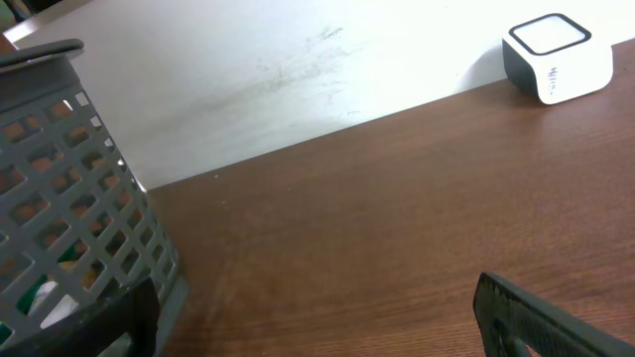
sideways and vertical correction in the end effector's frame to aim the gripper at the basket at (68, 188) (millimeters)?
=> 197 left, then 46 down
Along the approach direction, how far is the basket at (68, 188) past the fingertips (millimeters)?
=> 151
